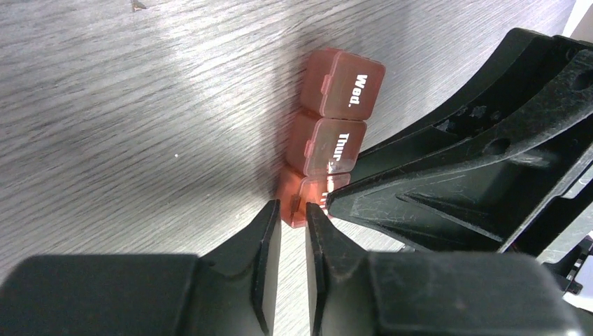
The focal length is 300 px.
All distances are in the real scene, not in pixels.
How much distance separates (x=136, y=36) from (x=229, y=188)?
0.073 m

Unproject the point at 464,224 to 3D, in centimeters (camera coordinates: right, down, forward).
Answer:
(7.8, 2.6, 13.8)

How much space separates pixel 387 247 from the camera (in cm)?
32.5

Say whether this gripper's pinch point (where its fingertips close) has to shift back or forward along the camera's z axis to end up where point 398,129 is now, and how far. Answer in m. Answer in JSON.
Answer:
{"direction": "forward", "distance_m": 0.083}

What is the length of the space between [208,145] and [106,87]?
0.042 meters

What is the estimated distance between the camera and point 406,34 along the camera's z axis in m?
0.186

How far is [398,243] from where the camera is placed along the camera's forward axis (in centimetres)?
34.0

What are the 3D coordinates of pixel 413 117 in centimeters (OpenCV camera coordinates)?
(9.4, -4.0, 24.1)

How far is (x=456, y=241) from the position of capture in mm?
153

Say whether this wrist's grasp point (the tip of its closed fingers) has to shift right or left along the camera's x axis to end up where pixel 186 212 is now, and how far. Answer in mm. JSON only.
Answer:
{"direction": "left", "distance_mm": 45}

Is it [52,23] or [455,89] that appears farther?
[455,89]

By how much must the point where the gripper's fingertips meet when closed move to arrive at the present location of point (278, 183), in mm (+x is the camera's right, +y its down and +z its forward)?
(-6, -11, 13)

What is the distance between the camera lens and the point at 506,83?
0.143 metres

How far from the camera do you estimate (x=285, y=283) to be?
0.214 meters

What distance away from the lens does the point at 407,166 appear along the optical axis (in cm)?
14.1

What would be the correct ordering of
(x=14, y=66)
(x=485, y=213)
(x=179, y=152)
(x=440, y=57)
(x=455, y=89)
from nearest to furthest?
(x=14, y=66) < (x=179, y=152) < (x=485, y=213) < (x=440, y=57) < (x=455, y=89)

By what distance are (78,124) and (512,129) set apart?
153 mm

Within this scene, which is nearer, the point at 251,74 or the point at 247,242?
the point at 247,242

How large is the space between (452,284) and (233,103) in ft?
0.359

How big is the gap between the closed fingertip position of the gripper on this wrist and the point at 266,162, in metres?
0.024

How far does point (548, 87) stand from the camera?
4.44 inches

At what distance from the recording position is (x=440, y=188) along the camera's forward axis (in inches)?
5.51

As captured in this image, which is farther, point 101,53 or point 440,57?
point 440,57

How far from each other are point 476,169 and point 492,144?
0.048ft

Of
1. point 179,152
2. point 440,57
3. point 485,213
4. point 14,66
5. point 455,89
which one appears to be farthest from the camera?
point 455,89

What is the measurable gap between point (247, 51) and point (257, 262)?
8.4 centimetres

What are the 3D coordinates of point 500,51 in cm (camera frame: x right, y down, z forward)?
(10.1, -5.8, 14.8)
